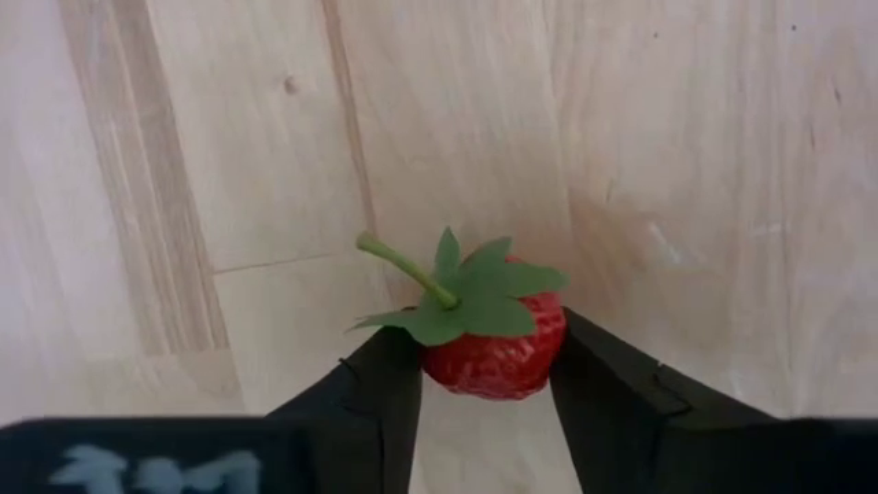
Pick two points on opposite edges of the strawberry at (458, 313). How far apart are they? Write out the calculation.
Real size ≈ 3.7 cm
Opposite edges: (389, 311), (562, 316)
Apparent size = √((562 - 389)² + (316 - 311)²) = 173 px
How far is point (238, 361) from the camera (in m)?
0.122
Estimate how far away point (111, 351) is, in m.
0.127
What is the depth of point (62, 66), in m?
0.114
